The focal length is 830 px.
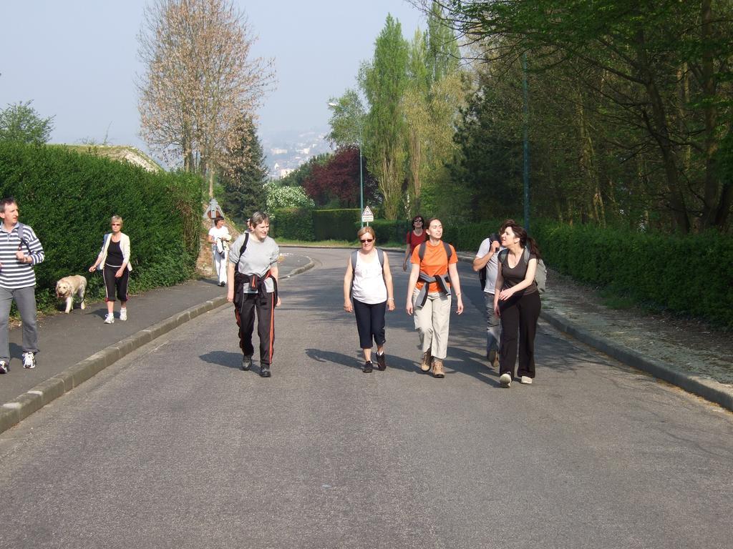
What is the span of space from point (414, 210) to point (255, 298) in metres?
49.7

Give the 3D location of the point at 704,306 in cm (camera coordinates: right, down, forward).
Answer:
(472, 45, 1159)

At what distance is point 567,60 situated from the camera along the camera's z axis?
14773mm

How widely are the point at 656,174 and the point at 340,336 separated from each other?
12.8 meters

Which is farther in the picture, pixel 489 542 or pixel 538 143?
pixel 538 143

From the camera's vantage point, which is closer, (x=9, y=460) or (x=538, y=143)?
(x=9, y=460)

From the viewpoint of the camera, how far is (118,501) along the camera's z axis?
16.3ft

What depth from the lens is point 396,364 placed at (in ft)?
33.0

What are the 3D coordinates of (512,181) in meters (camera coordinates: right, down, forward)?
(6.52, -4.16, 36.88)

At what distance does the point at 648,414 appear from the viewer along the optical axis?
24.3 feet

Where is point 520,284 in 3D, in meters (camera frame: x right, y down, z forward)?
(1.63, 0.10, 8.77)

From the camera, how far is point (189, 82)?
38.0m

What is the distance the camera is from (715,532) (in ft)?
14.4

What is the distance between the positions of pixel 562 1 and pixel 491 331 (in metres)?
4.79

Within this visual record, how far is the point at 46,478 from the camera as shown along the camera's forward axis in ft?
18.0

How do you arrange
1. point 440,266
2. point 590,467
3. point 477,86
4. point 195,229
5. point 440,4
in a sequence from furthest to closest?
1. point 477,86
2. point 195,229
3. point 440,4
4. point 440,266
5. point 590,467

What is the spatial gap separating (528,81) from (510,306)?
60.2ft

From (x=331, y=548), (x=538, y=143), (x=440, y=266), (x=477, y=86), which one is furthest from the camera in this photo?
(x=477, y=86)

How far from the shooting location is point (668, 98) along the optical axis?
19.2 meters

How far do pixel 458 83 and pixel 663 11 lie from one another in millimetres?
40735

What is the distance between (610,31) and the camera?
495 inches

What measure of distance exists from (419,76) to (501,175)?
23813mm
